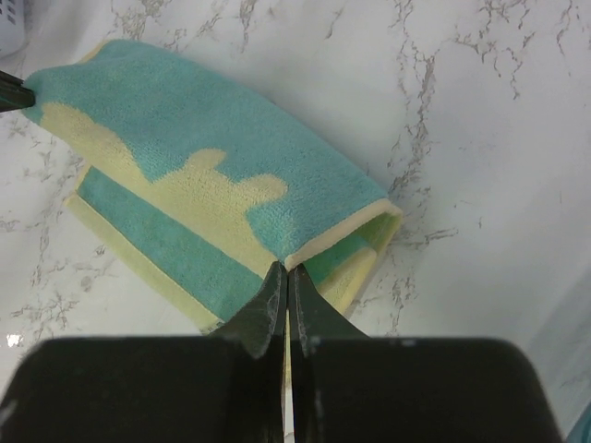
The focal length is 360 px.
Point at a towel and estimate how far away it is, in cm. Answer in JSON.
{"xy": [206, 186], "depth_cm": 17.6}
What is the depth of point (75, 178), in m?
0.320
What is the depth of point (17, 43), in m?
0.352
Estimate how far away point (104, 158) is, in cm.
20.5
